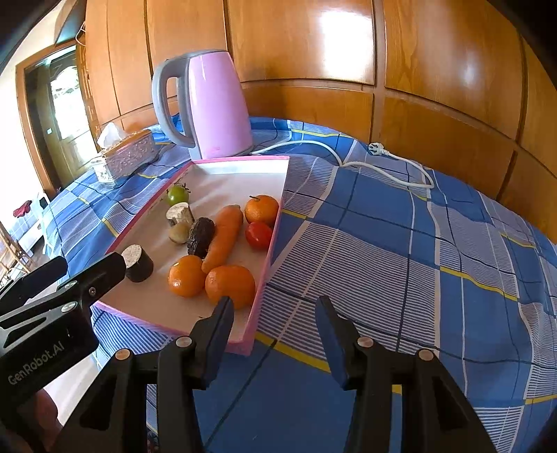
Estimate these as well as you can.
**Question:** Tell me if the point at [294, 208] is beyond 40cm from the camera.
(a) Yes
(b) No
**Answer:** b

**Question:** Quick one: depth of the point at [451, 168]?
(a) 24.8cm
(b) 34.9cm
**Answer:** b

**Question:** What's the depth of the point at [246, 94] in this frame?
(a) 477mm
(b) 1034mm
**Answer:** a

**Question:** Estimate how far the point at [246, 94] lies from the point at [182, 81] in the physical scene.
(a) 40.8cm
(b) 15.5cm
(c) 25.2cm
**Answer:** c

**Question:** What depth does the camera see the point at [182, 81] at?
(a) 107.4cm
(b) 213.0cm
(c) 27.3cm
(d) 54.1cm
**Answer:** c

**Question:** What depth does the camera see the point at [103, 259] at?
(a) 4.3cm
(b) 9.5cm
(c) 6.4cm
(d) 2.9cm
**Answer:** b

